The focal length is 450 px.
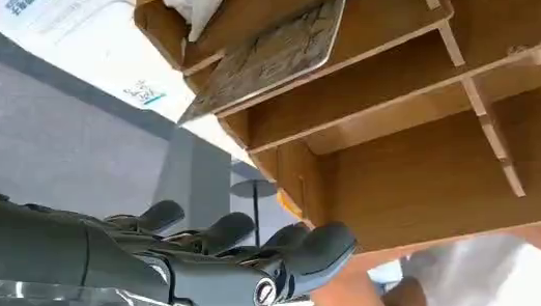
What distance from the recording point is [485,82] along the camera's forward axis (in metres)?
0.222

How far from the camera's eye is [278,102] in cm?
21.6

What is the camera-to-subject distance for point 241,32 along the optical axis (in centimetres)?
17.0

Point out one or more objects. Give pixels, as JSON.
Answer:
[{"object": "box", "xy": [443, 86]}]

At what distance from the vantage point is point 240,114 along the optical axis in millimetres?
216

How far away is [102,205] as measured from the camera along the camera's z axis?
2589 mm

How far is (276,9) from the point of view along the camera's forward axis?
163 millimetres

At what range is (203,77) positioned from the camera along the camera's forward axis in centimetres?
19.3
